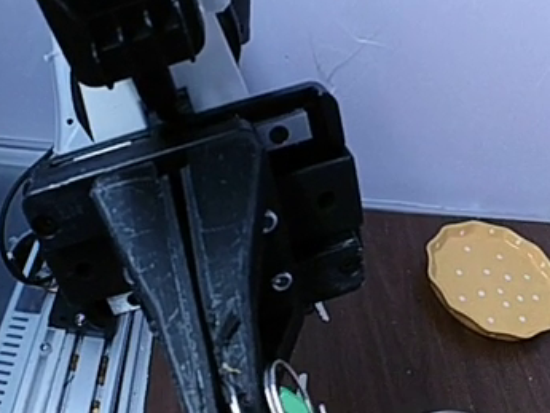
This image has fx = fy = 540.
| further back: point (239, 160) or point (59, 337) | point (59, 337) |
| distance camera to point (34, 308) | 516 mm |
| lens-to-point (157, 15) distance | 122 mm |
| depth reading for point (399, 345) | 562 mm |
